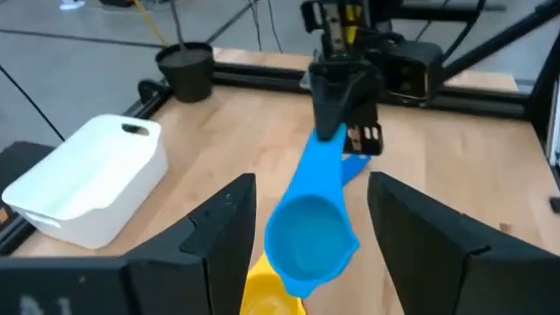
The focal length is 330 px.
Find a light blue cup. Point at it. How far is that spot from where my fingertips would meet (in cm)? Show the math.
Where the fingertips would meet: at (313, 192), depth ~ 11.0 cm
Light blue cup: at (306, 239), depth ~ 24.1 cm
Ahead = object depth - fingertip depth = 24.1 - 11.0 = 13.1 cm
Right of the fingertips ~ 0.7 cm
Down from the fingertips ~ 5.7 cm
Total distance = sqrt(ahead**2 + right**2 + down**2) = sqrt(13.1**2 + 0.7**2 + 5.7**2) = 14.3 cm
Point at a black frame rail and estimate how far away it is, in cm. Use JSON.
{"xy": [261, 74], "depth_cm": 76.4}
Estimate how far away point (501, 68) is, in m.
2.42
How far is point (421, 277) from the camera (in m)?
0.07
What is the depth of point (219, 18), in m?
3.62
